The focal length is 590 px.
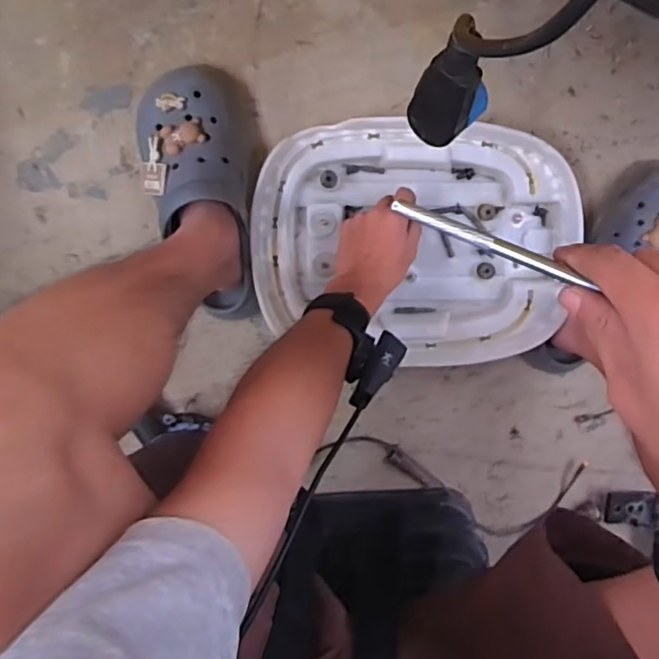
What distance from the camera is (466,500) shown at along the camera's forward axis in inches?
28.82

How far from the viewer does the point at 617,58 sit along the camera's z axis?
0.603m

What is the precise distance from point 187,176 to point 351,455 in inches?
14.58

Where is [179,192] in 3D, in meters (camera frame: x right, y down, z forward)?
(-0.147, -0.141, 0.613)

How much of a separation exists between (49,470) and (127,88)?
0.494 meters

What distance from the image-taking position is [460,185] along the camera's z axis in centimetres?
65.1

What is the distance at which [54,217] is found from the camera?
2.310 feet

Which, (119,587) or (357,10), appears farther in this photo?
(357,10)

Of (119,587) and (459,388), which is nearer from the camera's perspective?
(119,587)

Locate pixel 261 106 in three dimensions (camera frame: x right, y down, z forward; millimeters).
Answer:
(-75, -253, 657)

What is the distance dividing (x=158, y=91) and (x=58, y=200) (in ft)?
0.584

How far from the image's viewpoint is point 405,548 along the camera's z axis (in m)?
0.619

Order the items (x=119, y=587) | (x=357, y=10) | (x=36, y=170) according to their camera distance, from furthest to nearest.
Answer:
1. (x=36, y=170)
2. (x=357, y=10)
3. (x=119, y=587)

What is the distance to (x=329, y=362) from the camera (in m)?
0.479

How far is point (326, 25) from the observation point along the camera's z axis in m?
0.633

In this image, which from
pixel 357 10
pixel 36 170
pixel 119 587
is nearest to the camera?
pixel 119 587

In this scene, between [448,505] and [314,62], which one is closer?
[314,62]

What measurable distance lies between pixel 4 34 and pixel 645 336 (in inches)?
28.57

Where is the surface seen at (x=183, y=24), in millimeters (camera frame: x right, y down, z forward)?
(-160, -339, 645)

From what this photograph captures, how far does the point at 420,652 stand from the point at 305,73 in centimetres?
55.9

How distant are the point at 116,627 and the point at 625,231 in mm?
555

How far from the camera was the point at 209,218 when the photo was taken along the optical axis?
0.595 meters

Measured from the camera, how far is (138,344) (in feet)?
1.415
